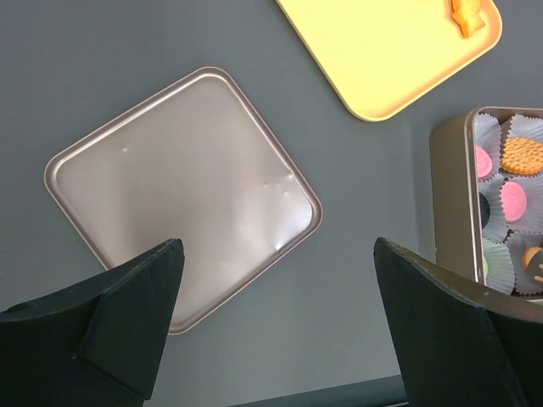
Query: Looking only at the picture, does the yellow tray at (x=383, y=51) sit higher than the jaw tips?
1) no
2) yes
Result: 2
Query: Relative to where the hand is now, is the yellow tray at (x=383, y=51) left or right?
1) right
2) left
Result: 1
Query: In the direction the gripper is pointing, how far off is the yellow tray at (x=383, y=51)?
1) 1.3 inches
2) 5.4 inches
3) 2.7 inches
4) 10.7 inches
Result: 4
